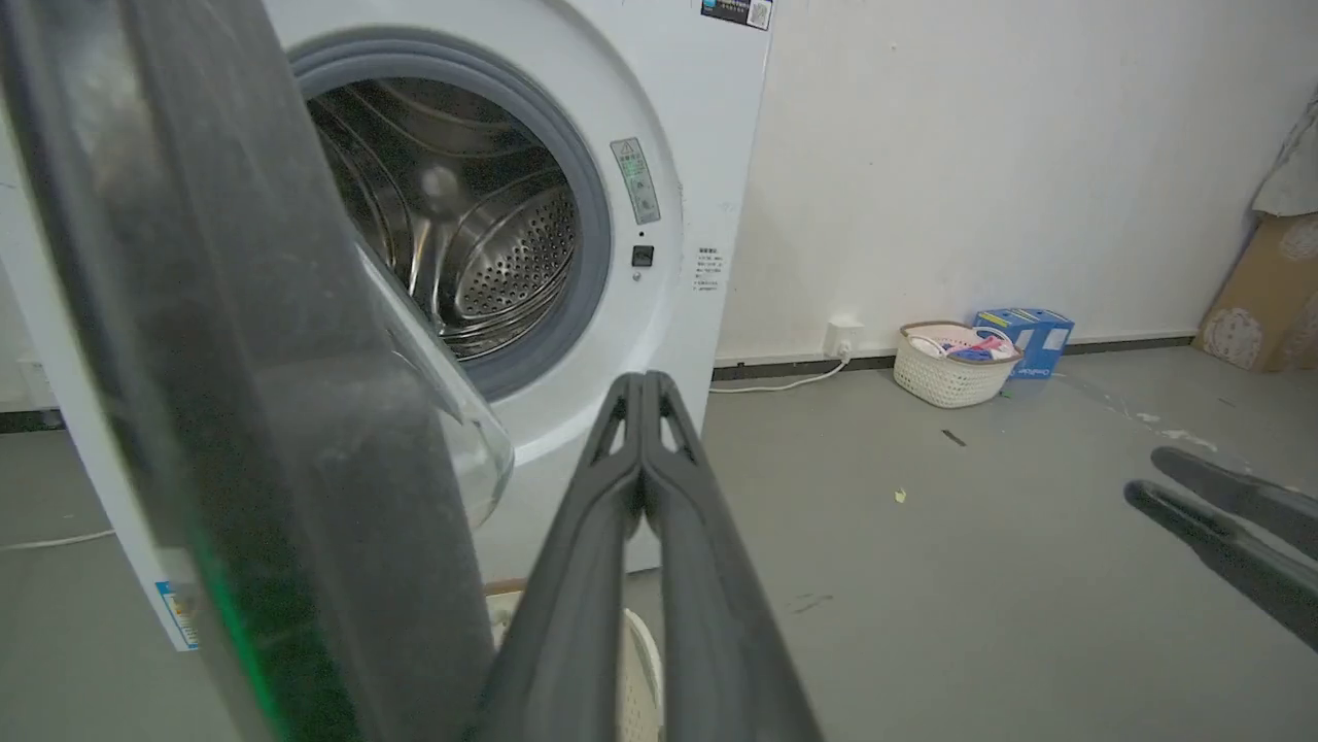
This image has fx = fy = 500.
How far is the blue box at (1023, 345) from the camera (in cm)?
152.2
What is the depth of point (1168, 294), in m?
1.71
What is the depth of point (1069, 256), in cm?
147.0
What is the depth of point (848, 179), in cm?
115.0
